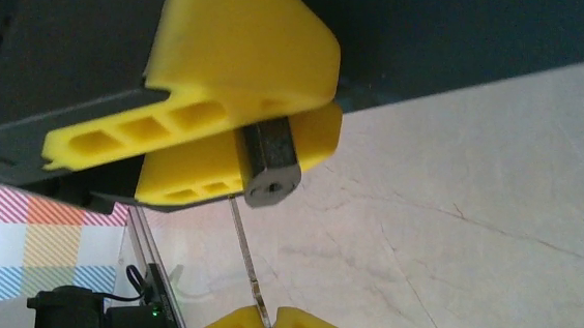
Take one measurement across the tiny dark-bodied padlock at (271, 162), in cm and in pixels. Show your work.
Real size ~ 1.1 cm
Opposite edges: (249, 163), (298, 161)
Apparent size = sqrt((298 - 249)**2 + (163 - 161)**2) = 49 px
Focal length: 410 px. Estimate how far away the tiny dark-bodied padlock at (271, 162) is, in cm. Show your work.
Distance from the camera = focal length * real size / apparent size = 410 * 1.1 / 49 = 9.2 cm
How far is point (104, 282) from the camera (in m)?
0.79
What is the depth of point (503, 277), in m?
0.15
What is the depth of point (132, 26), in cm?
6.8
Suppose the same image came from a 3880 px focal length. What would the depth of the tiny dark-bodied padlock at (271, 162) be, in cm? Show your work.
Distance from the camera = focal length * real size / apparent size = 3880 * 1.1 / 49 = 87.1 cm
